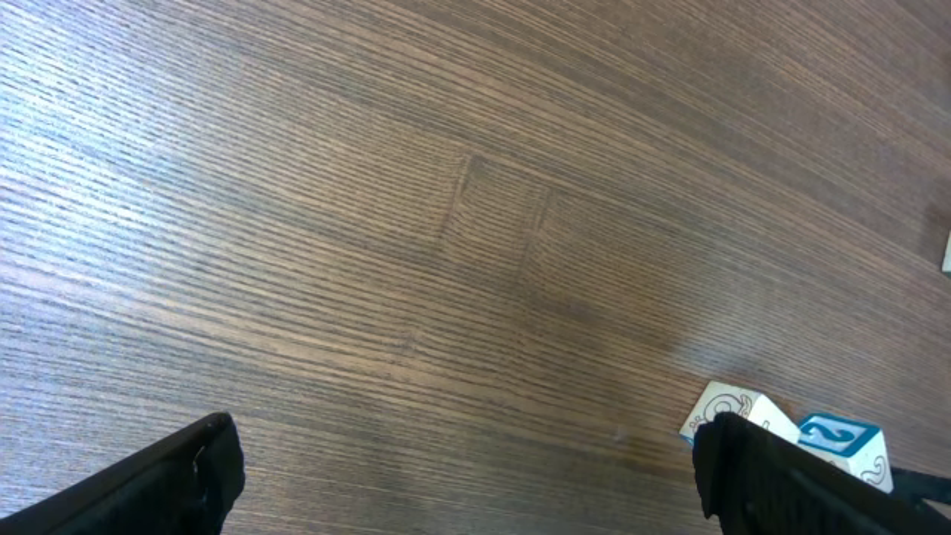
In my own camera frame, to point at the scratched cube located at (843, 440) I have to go down.
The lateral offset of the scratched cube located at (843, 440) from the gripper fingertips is 165 millimetres to the right.
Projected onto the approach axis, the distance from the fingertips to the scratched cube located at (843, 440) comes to 88 millimetres.
